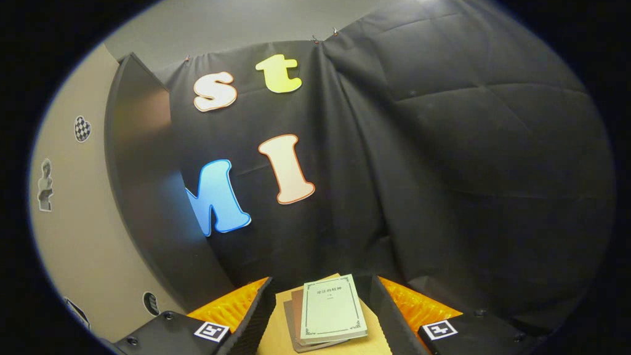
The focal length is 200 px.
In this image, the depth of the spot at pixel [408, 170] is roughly 24.9 in.
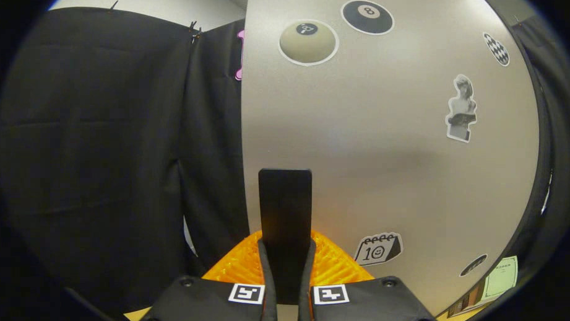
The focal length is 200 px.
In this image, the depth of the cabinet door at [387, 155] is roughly 5.3 in.
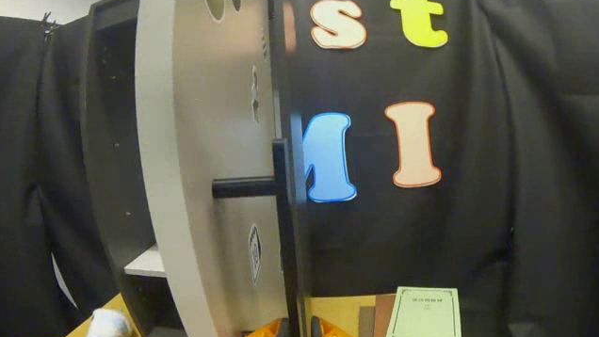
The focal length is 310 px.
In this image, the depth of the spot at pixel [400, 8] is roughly 35.5 in.
